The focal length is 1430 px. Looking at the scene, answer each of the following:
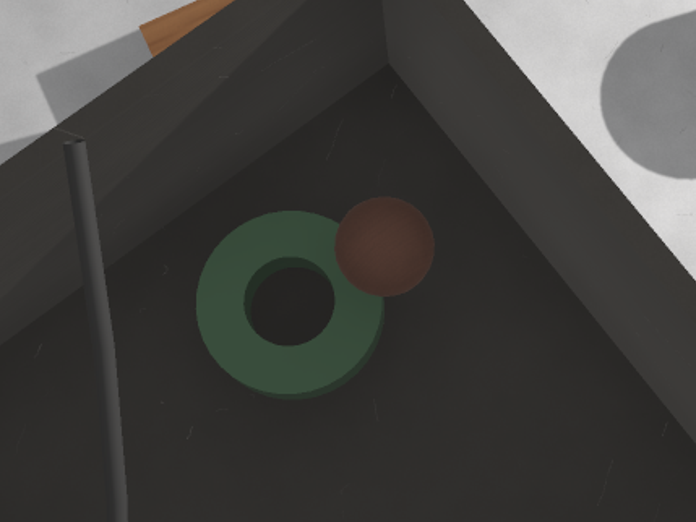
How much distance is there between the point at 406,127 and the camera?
0.536 m

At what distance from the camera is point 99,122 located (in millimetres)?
421

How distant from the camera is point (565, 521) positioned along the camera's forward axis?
1.652 feet

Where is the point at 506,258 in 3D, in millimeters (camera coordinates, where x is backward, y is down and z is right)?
(-524, -1, 58)

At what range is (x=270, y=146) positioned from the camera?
0.535m

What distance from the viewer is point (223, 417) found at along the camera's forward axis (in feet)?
1.703

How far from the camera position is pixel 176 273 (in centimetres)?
53.1

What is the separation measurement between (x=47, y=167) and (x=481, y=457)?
0.616 feet

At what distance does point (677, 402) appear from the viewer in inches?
19.20

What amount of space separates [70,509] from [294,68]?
17.5 cm

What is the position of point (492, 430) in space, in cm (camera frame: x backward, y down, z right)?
(-51.2, 6.1, 5.2)

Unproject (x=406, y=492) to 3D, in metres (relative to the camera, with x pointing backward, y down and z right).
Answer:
(-0.509, 0.082, 0.021)

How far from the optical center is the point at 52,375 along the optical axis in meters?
0.526

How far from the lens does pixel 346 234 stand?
0.481 metres
